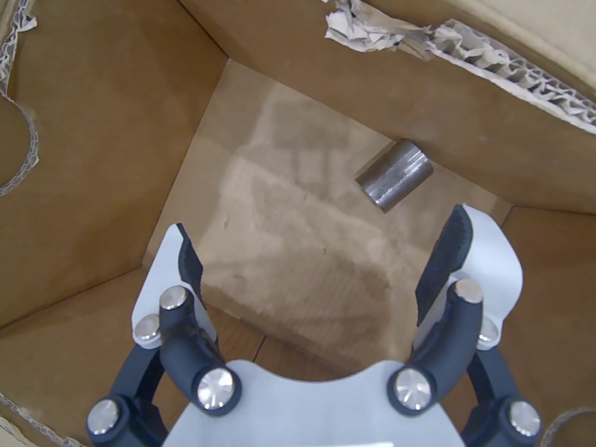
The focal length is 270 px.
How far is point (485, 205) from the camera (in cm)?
23.3
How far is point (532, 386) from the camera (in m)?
0.15
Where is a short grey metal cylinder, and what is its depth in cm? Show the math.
Location: (393, 175)
Endpoints: (367, 196), (421, 149)
Size in the image = √((421 - 367)² + (196 - 149)²) = 72 px
True size ≈ 5.6 cm
Distance = focal length · true size / size in the image = 270 · 5.6 / 72 = 21.0 cm
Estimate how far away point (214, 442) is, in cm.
6.2
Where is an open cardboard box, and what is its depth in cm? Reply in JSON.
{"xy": [111, 144], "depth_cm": 16.2}
